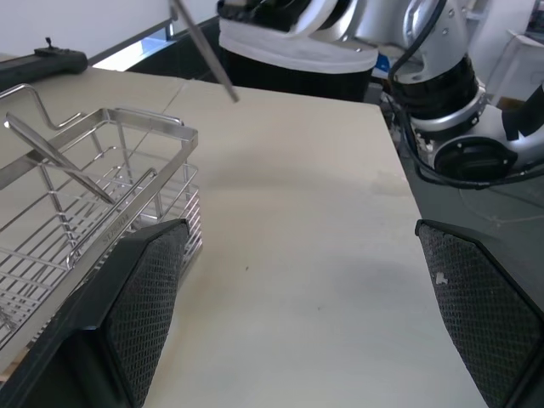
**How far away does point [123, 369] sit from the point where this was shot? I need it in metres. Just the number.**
0.062

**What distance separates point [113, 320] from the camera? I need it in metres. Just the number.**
0.059

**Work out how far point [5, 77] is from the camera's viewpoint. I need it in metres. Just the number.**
0.543

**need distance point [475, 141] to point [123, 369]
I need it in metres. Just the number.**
0.327

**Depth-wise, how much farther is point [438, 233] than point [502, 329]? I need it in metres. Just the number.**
0.026

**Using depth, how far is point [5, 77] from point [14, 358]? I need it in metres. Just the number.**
0.584

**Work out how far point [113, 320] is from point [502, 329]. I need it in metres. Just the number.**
0.074

